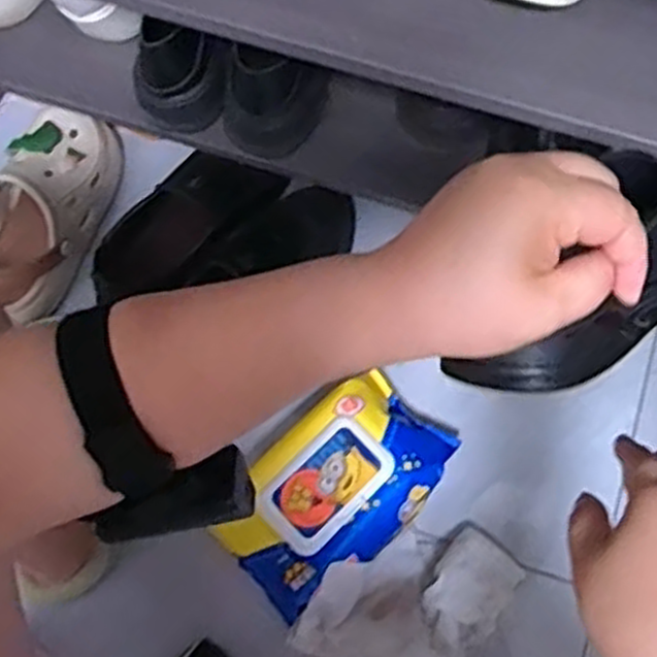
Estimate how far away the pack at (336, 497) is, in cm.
74.0
